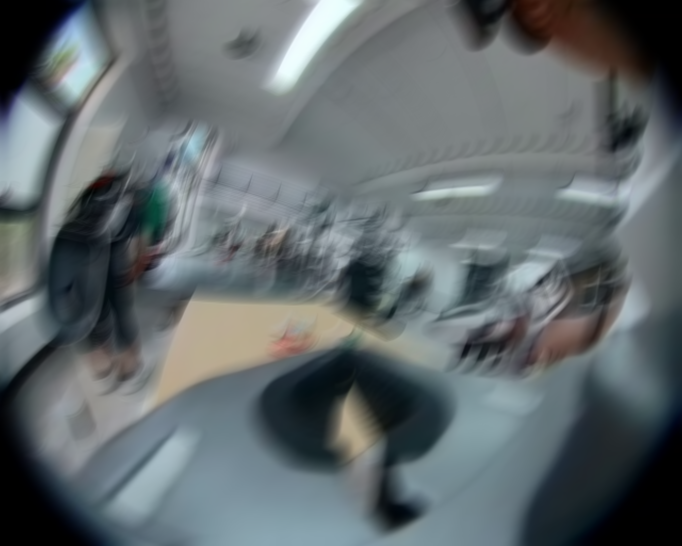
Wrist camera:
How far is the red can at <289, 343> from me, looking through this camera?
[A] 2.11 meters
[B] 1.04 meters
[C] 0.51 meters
[C]

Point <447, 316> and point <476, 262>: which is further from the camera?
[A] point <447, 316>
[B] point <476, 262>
[B]

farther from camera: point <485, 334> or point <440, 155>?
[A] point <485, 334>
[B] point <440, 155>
[B]

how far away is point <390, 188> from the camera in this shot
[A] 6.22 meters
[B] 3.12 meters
[B]

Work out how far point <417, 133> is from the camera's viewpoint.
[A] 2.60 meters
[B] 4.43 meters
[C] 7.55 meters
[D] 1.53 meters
[D]

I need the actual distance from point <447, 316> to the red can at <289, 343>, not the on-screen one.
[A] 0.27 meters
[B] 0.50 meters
[B]

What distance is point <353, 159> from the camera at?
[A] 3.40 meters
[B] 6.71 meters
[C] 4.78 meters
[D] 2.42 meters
[D]

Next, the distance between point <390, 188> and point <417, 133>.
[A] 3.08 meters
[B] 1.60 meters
[B]

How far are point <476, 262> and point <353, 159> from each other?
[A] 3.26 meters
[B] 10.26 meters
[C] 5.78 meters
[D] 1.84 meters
[C]

